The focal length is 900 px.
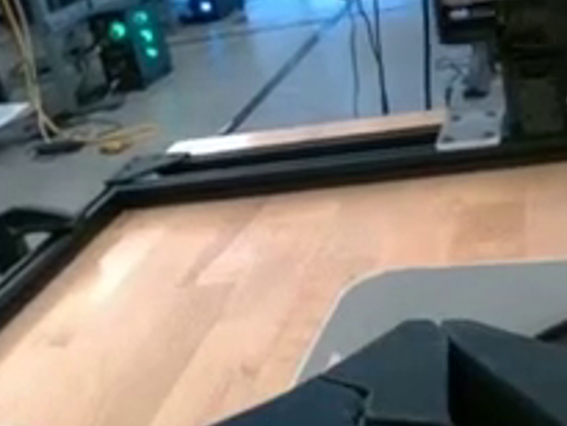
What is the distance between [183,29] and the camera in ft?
17.041

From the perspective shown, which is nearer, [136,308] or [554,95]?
[136,308]

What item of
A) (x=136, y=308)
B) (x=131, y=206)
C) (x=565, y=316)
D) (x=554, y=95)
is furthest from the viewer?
(x=131, y=206)

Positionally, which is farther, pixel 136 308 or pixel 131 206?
pixel 131 206

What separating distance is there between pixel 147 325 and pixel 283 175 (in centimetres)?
21.0

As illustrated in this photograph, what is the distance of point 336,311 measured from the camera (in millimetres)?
372

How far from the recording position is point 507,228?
588 mm

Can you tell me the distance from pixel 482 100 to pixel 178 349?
36.9cm

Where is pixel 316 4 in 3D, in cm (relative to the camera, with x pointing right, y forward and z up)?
(17.4, 453.8, 106.1)

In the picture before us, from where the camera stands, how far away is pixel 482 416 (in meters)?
0.087

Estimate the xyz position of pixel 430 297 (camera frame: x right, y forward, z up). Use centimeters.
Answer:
(6.3, 38.2, -3.6)

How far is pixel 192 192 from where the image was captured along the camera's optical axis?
2.536 feet

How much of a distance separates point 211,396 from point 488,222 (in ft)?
0.766

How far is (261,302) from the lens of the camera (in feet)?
1.879

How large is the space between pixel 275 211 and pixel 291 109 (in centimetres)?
271.6

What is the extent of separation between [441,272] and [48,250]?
404 mm

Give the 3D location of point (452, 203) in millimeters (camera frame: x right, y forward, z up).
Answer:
(124, 648, 7)

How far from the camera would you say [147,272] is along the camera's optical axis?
65.7cm

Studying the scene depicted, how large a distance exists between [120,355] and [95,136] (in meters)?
3.422

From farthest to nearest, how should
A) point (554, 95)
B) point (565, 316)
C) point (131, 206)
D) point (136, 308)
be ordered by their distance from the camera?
point (131, 206) → point (554, 95) → point (136, 308) → point (565, 316)

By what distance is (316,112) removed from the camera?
10.799ft

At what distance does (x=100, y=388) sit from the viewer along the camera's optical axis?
520mm
